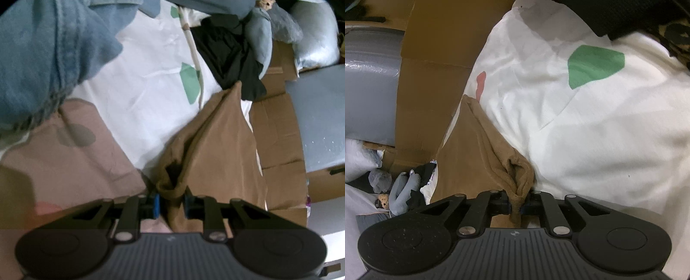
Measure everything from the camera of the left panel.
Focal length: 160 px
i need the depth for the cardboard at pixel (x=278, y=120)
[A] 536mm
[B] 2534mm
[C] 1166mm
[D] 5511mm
A
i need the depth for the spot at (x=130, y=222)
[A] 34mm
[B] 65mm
B
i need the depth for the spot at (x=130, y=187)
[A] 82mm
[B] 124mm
B
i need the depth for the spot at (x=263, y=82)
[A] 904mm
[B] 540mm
B
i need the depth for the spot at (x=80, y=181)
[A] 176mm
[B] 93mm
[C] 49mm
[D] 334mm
B
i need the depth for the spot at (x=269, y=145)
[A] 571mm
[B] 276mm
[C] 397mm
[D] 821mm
A
